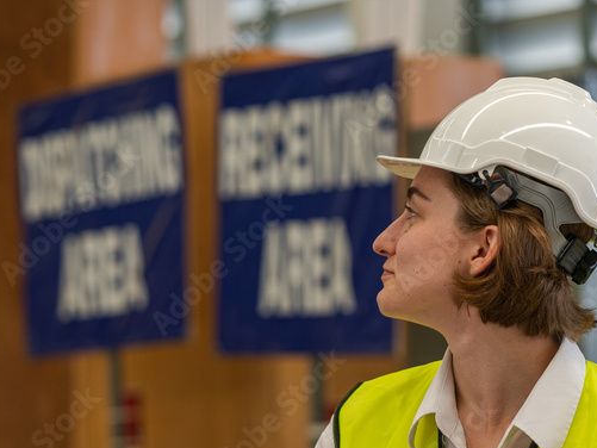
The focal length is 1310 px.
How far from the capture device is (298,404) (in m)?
5.54

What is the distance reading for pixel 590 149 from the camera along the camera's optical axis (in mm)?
1936

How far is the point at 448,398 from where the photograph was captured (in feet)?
6.44

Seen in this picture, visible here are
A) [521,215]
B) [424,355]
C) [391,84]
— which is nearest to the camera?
[521,215]

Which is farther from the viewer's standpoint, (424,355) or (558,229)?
(424,355)

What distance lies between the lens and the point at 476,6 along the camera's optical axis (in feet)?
32.2

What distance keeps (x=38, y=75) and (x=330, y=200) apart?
2.37 m

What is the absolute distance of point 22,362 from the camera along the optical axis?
6654mm

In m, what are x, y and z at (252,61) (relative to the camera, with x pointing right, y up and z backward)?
(-0.20, 0.70, -5.63)

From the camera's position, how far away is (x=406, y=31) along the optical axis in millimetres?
5657

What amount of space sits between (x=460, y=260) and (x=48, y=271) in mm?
4444

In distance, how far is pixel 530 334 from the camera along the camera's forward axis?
194cm

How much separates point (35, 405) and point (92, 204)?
1.32 m

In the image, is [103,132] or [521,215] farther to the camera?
[103,132]

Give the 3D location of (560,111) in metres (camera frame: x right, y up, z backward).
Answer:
(0.40, 0.17, -1.97)

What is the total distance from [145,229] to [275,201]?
28.6 inches

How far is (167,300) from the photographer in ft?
18.0

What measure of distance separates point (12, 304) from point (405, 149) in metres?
2.82

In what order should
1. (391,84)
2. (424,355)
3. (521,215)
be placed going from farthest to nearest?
(391,84) > (424,355) > (521,215)

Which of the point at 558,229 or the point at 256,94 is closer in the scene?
the point at 558,229

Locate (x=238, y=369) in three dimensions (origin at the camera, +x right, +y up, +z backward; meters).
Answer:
(-0.26, -0.63, -5.59)

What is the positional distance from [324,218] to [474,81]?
103 cm

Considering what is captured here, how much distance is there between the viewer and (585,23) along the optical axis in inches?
368
